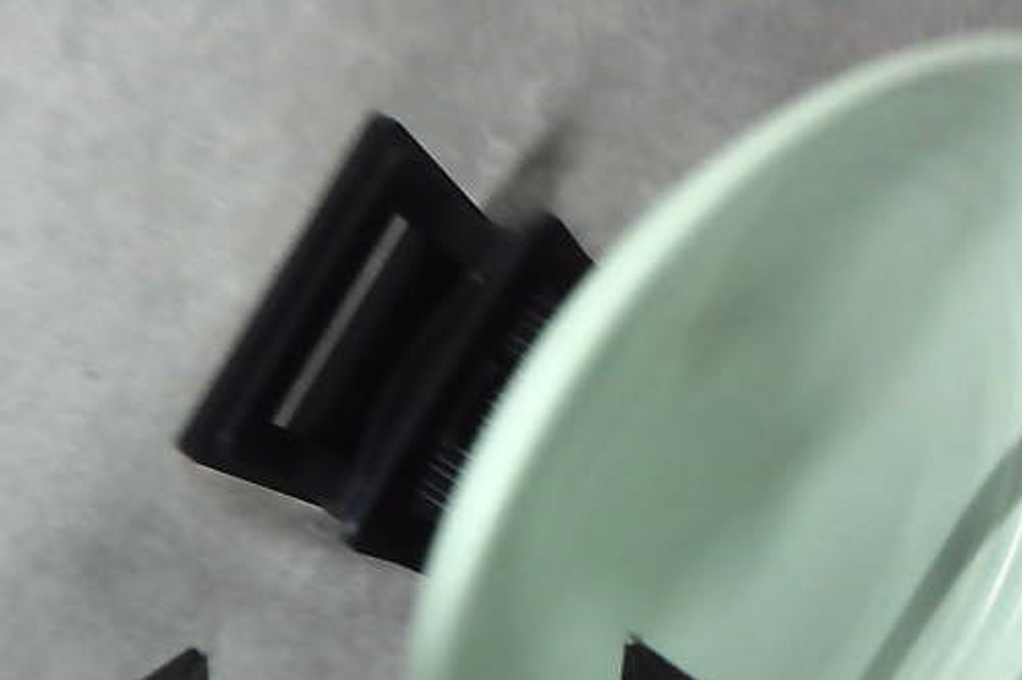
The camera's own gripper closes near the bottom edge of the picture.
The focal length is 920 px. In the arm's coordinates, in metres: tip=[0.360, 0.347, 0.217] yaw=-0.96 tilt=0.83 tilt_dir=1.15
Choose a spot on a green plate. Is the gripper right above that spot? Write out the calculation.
Green plate: pixel (764, 457)
Spot straight below the gripper: (416, 677)
Error right in the image ≈ 0.039 m
Error up in the image ≈ 0.042 m
Image right, in the arm's axes = (cos(yaw), sin(yaw)) = (cos(-0.96), sin(-0.96)) = (0.574, -0.819)
Image up, in the arm's axes = (-sin(yaw), cos(yaw)) = (0.819, 0.574)
Move = error right · image right + error up · image up = 0.039 · (0.574, -0.819) + 0.042 · (0.819, 0.574) = (0.057, -0.008) m
Goal = tip + move = (0.360, 0.347) + (0.057, -0.008) = (0.417, 0.339) m
Length of the move = √(0.057² + (-0.008)²) = 0.058 m
Lined up (within 0.02 m)? 0.058 ≥ 0.02, so no
